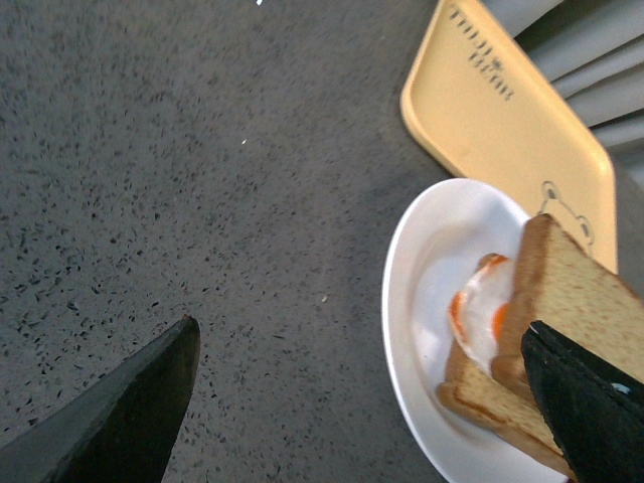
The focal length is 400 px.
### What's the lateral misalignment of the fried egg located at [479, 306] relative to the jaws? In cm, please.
9.0 cm right

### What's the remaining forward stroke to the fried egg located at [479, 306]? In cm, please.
12.0 cm

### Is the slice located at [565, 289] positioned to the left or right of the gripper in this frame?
Right

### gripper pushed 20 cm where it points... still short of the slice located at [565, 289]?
Nope

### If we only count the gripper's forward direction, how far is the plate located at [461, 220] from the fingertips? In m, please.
0.165 m

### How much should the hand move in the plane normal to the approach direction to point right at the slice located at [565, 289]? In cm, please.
13.5 cm right / 7.0 cm down

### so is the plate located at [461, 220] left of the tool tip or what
Nope

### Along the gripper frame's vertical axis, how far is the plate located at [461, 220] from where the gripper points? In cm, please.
5.0 cm down

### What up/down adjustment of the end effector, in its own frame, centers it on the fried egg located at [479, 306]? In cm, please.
8.8 cm down

